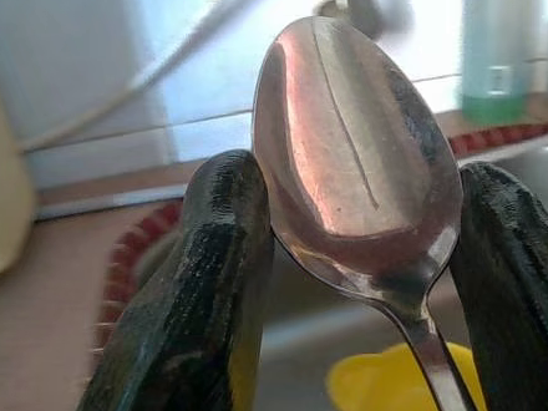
Query: Give the 3D distance separating the point at (472, 193) and the spoon at (355, 160). Use a full sentence.
Result: As the crow flies, the point at (472, 193) to the spoon at (355, 160) is 2.7 centimeters.
